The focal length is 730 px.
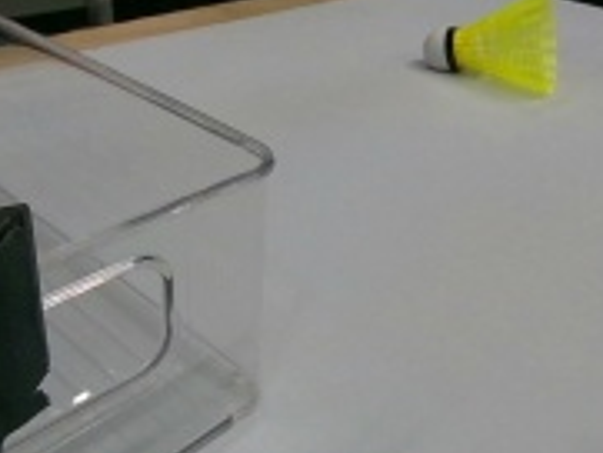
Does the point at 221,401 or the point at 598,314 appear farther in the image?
the point at 598,314

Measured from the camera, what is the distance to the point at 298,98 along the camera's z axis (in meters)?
0.410

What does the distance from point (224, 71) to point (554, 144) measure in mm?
196

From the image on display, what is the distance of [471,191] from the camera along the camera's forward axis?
32.8 cm

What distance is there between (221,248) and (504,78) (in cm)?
32.8

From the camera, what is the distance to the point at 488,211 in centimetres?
31.3

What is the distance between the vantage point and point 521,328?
0.810 feet

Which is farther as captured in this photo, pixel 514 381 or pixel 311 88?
pixel 311 88

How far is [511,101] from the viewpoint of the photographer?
0.426 metres

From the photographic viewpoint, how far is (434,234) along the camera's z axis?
0.295 m

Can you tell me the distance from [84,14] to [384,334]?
1.958 m

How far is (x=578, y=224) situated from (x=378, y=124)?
0.122 meters

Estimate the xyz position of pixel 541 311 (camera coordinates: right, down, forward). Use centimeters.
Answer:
(8.6, 3.0, 25.6)

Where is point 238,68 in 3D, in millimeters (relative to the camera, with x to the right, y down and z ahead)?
(-38, -97, 445)

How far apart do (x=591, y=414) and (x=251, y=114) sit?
0.236 meters

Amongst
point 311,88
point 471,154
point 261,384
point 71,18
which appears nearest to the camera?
point 261,384

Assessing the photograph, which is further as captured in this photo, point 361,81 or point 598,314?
point 361,81

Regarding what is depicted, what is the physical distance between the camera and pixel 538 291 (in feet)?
0.872

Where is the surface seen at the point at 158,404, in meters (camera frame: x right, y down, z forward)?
(-0.035, 0.044, 0.180)

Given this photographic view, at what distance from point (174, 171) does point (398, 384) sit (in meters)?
0.093

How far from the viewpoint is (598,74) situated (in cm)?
47.3

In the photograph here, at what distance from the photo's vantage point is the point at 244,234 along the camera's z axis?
17.0 centimetres

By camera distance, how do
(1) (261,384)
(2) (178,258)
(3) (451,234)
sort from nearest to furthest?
(2) (178,258), (1) (261,384), (3) (451,234)
